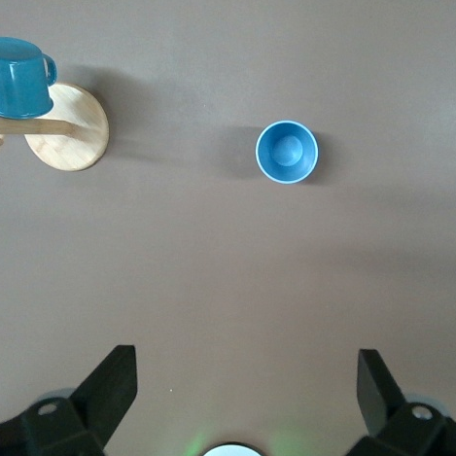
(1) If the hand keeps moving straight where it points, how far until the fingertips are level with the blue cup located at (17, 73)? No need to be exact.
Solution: roughly 27cm
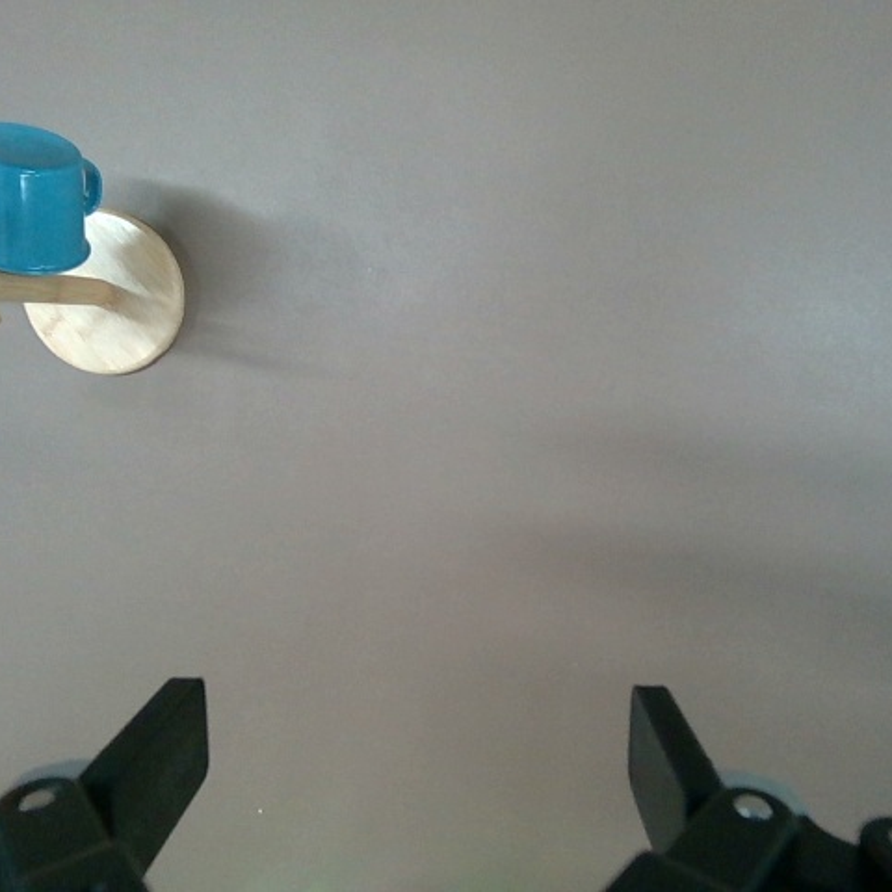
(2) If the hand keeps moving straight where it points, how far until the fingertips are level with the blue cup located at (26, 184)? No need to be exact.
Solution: roughly 28cm
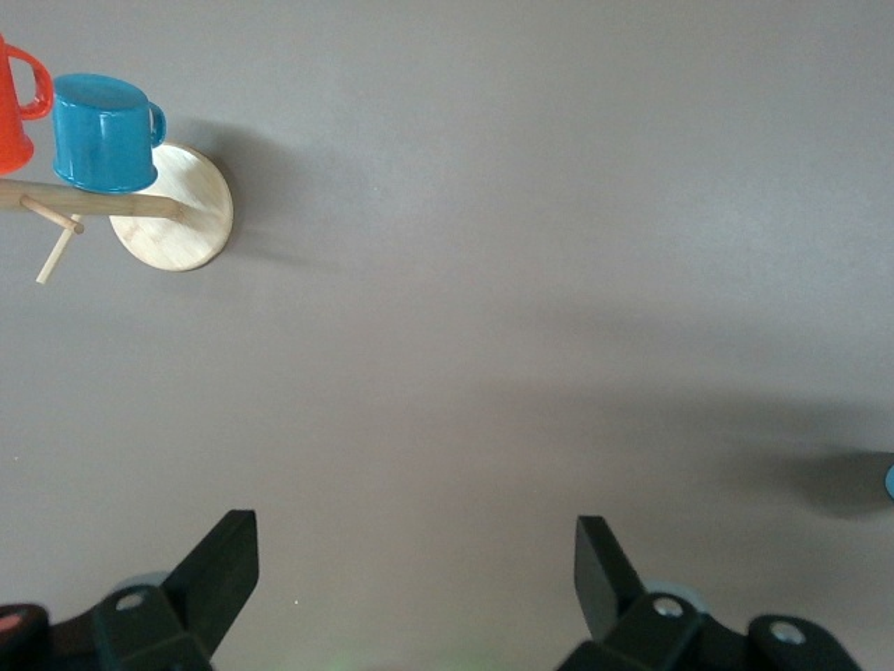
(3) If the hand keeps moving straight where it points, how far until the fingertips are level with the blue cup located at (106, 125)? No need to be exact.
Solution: roughly 26cm
